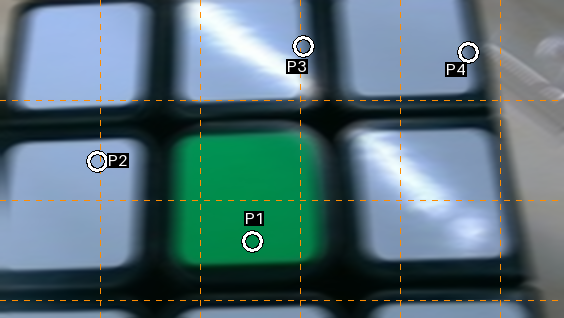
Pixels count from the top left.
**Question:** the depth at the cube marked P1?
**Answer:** Its depth is about 58 mm.

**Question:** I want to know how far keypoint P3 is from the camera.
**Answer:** Somewhere near 69 mm.

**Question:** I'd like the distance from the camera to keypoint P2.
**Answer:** It's roughly 62 mm from the lens.

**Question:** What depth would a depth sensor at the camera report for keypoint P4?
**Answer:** Around 69 mm.

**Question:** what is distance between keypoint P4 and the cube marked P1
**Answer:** About 33 mm, straight-line.

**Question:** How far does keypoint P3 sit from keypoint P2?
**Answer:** approx 27 mm

